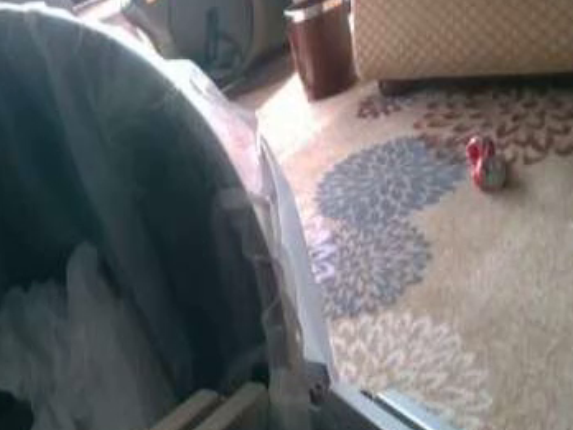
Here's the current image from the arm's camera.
distance camera to pixel (519, 28) - 1.3 meters.
pixel (234, 60) z distance from camera - 2.4 meters.
the red scrap at (486, 162) distance from viewpoint - 1.1 meters.
pixel (216, 4) distance from lens - 2.3 meters.
pixel (499, 17) camera range - 1.3 meters.
pixel (114, 175) distance to camera - 0.2 meters.
pixel (397, 122) z distance from camera - 1.5 meters.
camera-to-pixel (501, 28) distance - 1.3 meters.
